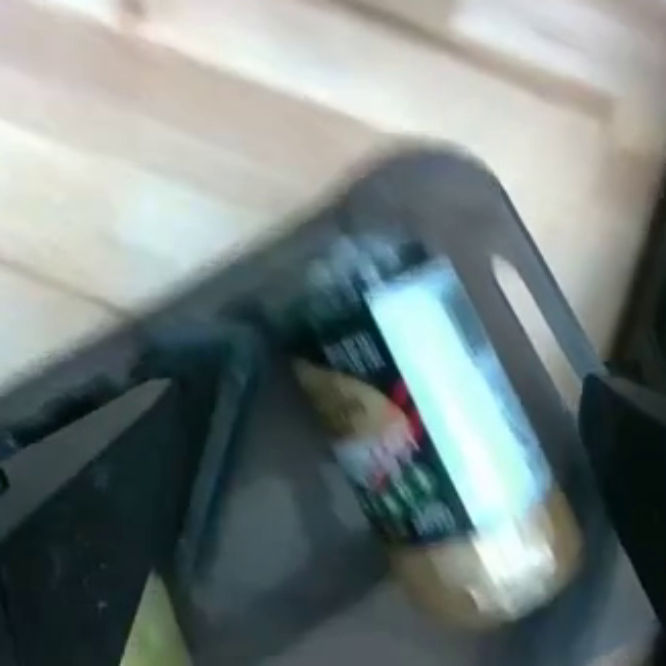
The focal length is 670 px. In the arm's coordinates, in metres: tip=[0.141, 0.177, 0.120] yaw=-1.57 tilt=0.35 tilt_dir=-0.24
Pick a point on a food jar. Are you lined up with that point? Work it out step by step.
Food jar: pixel (444, 452)
Going straight down, the gripper lands at: (347, 362)
Error right in the picture ≈ 0.025 m
Error up in the picture ≈ -0.024 m
Picture right, in the arm's axes = (cos(yaw), sin(yaw)) = (cos(-1.57), sin(-1.57)) = (0.001, -1.000)
Picture up, in the arm's axes = (-sin(yaw), cos(yaw)) = (1.000, 0.001)
Move = error right × picture right + error up × picture up = 0.025 × (0.001, -1.000) + (-0.024) × (1.000, 0.001) = (-0.024, -0.025) m
Goal = tip + move = (0.141, 0.177) + (-0.024, -0.025) = (0.117, 0.152) m
Distance to move = √((-0.024)² + (-0.025)²) = 0.035 m
Lined up (within 0.02 m)? 0.035 ≥ 0.02, so no
